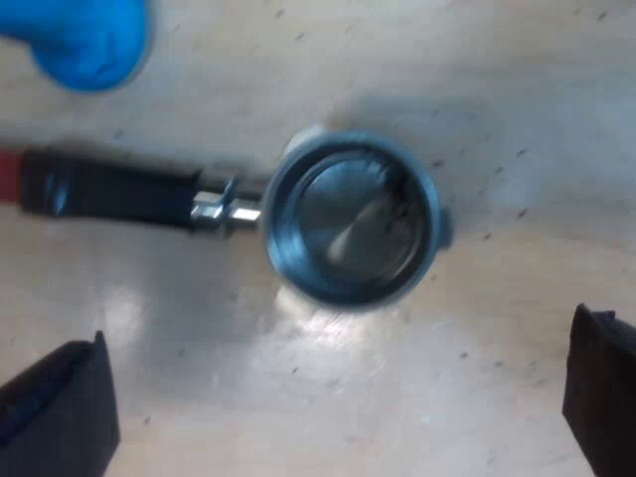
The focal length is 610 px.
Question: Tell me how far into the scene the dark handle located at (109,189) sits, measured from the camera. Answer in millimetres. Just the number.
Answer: 228

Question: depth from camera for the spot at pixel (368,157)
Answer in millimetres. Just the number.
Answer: 222

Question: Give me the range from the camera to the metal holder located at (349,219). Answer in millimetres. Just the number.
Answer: 234

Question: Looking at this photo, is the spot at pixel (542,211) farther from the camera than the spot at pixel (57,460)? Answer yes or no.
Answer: yes

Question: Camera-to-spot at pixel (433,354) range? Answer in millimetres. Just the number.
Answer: 236

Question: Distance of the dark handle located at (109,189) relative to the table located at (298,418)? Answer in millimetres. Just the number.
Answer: 118

